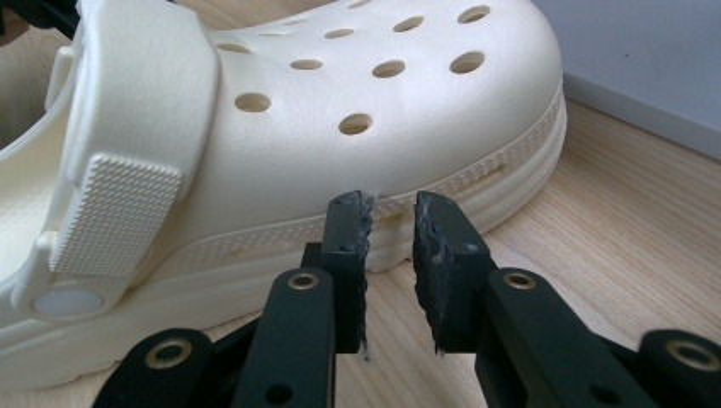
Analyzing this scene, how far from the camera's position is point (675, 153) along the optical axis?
0.468ft

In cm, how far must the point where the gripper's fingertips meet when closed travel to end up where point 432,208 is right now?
2.4

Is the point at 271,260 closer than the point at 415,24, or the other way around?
the point at 271,260

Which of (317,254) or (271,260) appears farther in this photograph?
(271,260)

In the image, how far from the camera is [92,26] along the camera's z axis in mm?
88

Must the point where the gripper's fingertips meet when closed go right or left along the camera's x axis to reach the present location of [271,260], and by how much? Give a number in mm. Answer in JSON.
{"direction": "left", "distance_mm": 35}

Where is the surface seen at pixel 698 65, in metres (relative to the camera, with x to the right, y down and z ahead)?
(0.137, -0.056, 0.149)

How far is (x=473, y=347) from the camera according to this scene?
0.079 m

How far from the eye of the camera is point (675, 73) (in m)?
0.149

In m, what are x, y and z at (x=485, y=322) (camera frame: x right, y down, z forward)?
(0.025, 0.024, 0.073)

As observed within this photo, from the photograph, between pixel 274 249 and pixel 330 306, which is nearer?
pixel 330 306

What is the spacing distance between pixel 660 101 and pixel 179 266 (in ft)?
0.597

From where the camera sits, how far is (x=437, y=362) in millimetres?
124

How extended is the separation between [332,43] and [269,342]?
10.9 cm

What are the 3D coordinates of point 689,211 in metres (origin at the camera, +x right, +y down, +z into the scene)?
(0.118, 0.003, 0.131)

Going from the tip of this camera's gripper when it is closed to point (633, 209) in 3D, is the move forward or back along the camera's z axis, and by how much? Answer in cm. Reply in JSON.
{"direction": "forward", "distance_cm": 2.3}

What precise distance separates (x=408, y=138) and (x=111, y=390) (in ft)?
0.251

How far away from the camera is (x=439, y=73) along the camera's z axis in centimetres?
10.0

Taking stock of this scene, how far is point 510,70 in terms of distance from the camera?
9.8 centimetres

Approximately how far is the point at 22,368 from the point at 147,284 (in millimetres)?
55

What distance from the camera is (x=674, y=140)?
14.4cm

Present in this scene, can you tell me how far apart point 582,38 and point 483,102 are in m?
0.114

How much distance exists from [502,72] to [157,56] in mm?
89

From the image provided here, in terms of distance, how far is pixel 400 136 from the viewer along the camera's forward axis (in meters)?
0.094

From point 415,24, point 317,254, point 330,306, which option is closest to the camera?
point 330,306

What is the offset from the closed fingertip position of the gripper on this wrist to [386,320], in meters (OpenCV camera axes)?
(0.001, 0.036, 0.022)

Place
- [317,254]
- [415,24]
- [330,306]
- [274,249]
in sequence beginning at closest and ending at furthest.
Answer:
1. [330,306]
2. [317,254]
3. [274,249]
4. [415,24]
